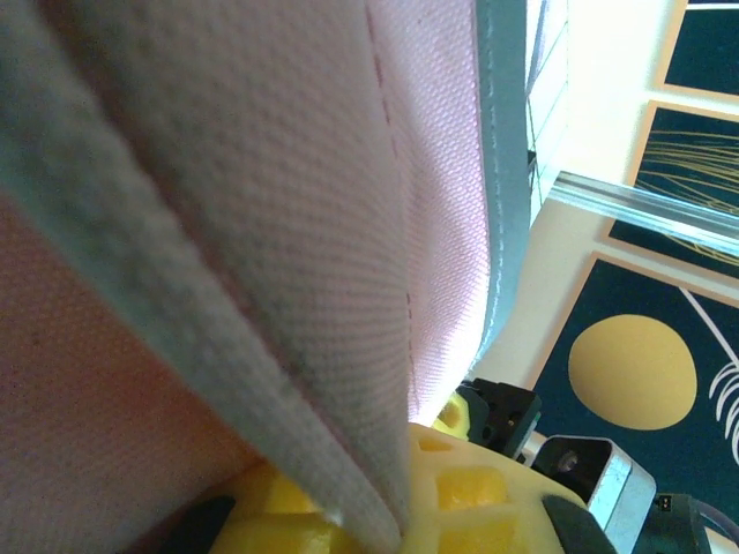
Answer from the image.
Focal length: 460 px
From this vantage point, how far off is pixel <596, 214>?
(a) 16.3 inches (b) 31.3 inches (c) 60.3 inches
b

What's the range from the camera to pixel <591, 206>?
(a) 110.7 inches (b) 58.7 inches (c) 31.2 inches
c

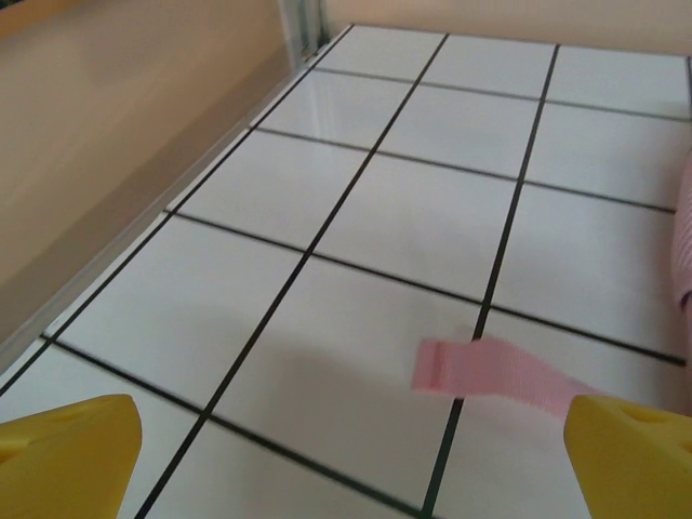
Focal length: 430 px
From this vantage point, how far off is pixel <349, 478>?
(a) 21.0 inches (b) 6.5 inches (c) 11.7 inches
b

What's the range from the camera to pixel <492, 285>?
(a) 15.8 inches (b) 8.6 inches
b

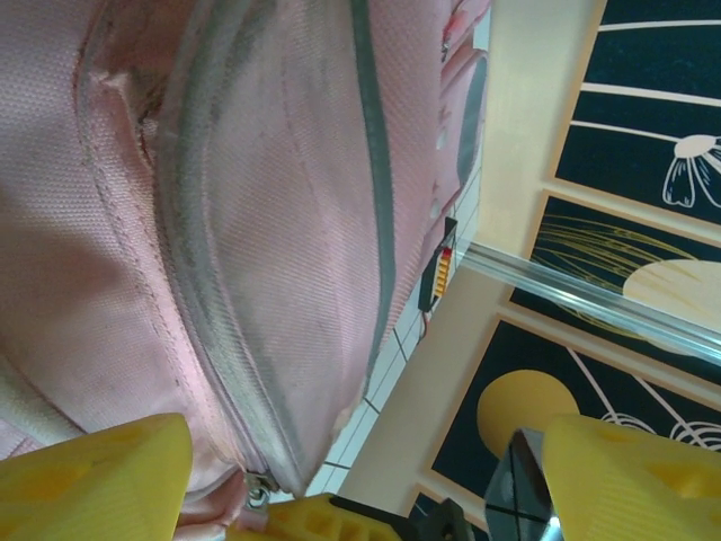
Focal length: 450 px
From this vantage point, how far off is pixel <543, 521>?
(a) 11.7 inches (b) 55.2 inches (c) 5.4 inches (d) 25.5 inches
c

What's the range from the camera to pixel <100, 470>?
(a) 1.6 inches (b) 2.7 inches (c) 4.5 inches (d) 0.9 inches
b

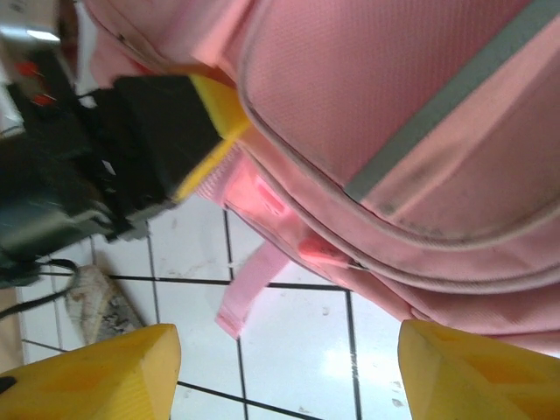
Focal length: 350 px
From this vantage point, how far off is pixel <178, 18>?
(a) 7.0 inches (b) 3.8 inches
a

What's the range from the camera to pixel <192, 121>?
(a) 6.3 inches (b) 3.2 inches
a

